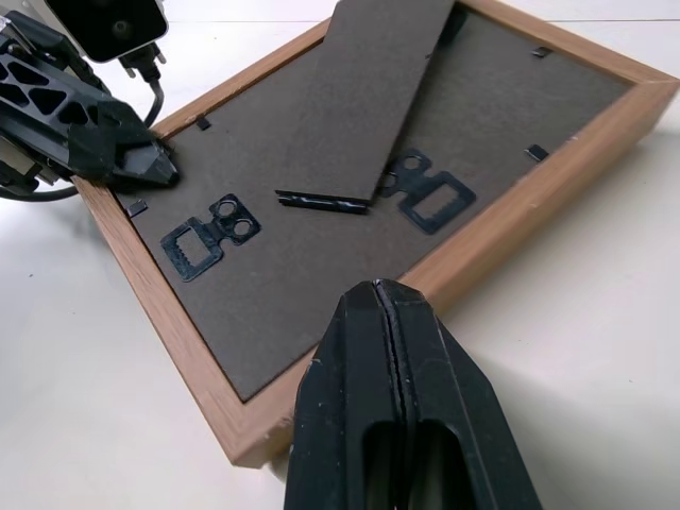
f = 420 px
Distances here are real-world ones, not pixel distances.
> What's the spatial distance between point (458, 308) and point (625, 138)?
8.3 cm
> Find the distance between point (332, 288) and the camera.
12.4 cm
> Determine whether point (185, 198) is positioned at a distance of less than 30 cm from the camera.
yep
> For this image, is the camera closer to point (72, 60) or not, when compared with point (507, 294)?
nope
> Estimate the true distance between point (364, 378) and point (72, 60).
18.1 cm
> Is the separation between point (625, 138) and the camera under 10 cm?
nope
> Depth of point (364, 378) from the viewer?
6.2 cm
